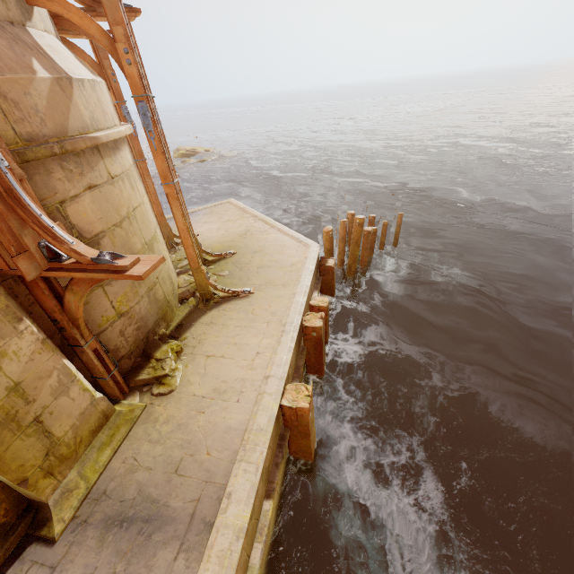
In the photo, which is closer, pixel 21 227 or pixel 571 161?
pixel 21 227

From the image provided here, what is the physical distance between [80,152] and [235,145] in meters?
42.4

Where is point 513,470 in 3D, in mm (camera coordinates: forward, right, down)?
(5191, 4096, 3318)

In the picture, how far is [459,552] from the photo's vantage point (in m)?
4.38

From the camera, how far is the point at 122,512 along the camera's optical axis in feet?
10.3

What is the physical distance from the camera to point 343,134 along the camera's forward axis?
40625 mm

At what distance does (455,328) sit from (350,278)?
3.28 meters

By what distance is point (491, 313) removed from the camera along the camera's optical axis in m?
8.52

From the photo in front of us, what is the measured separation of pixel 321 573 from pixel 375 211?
1505 centimetres

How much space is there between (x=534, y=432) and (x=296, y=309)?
5.30 meters

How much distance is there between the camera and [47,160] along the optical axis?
328cm

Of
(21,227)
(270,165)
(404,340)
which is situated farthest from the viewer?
(270,165)

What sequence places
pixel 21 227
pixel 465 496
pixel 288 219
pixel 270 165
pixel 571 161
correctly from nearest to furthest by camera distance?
pixel 21 227 < pixel 465 496 < pixel 288 219 < pixel 571 161 < pixel 270 165

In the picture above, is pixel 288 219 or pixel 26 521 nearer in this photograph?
pixel 26 521

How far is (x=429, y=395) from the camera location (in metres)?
6.54

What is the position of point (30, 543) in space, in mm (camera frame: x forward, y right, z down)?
(2992, -2670, 2670)

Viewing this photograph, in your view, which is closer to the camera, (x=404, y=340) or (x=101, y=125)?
(x=101, y=125)

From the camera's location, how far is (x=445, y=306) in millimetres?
8969

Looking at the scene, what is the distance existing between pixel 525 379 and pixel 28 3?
10.8 m

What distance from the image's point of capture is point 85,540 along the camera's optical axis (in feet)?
9.73

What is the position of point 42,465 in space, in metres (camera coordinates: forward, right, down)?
(3.07, -2.62, 1.92)

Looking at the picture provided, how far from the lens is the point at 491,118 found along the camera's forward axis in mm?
38938

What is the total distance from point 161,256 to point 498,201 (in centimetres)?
1827
